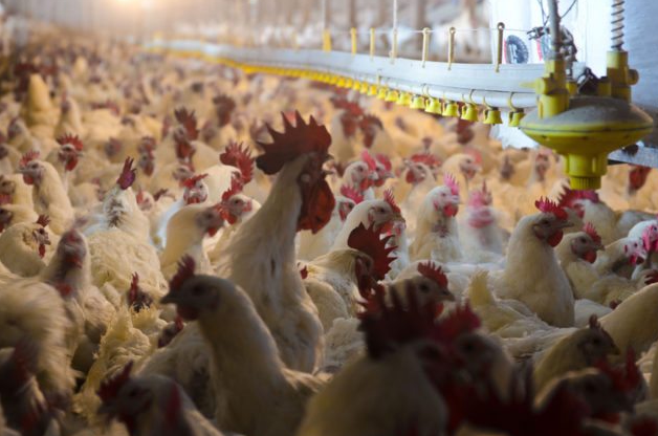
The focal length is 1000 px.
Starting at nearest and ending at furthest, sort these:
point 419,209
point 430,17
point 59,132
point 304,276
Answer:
point 304,276
point 419,209
point 59,132
point 430,17

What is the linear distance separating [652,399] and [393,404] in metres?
1.09

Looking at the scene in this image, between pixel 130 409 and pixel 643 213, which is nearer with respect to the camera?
pixel 130 409

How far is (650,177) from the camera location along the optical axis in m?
6.96

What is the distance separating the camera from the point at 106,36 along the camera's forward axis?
47.6 metres

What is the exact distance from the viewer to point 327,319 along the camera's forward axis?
3.62m

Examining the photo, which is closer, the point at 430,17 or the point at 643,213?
the point at 643,213

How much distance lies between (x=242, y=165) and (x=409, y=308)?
3486 mm

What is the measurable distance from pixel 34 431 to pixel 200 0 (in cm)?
2228

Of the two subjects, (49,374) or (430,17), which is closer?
(49,374)

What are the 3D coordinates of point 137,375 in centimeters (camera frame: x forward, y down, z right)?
(253, 40, -48)

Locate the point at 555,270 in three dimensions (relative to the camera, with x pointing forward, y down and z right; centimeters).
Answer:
(425, 22, 96)

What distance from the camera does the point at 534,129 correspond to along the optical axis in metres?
2.62

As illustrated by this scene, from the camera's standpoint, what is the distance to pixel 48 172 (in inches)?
219

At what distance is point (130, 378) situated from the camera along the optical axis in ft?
7.78

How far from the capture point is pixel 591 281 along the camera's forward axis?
4.82 meters

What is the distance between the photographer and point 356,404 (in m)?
1.93

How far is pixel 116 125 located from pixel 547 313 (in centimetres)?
672

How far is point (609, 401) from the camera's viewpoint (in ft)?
7.25

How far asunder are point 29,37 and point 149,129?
21.6m

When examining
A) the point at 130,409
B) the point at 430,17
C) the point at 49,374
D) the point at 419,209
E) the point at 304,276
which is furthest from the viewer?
the point at 430,17

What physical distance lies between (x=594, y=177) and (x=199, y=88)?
1036 centimetres

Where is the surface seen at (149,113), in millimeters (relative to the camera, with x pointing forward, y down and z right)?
(11317, -1181, -2035)
